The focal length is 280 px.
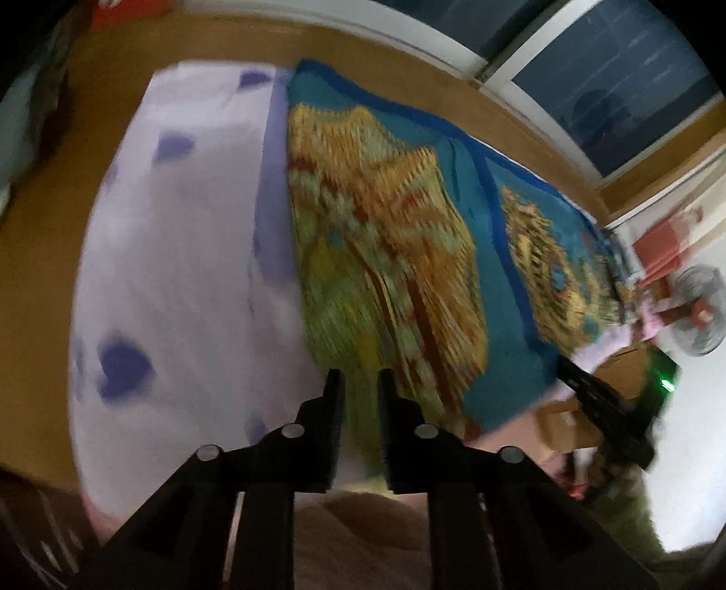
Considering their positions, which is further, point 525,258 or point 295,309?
point 525,258

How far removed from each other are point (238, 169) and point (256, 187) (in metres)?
0.024

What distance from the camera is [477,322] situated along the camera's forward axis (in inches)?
8.95

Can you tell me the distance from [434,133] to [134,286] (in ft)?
1.200

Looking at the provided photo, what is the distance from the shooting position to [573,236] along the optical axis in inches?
18.38

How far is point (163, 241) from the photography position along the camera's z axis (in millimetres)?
140

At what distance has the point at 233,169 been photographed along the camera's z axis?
0.175m

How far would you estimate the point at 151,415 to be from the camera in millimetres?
108

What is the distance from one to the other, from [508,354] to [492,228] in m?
0.150

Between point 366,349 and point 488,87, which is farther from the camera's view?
point 488,87

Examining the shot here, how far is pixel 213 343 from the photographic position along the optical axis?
0.138 meters

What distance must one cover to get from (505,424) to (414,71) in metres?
0.426

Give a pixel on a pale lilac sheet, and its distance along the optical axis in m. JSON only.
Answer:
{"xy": [182, 272], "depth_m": 0.141}

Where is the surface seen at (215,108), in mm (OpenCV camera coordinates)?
(-135, -182, 181)

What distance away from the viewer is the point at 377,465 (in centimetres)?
15.1

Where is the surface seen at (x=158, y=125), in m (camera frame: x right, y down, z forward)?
(-0.179, -0.159, 0.154)

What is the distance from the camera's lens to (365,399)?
0.163m
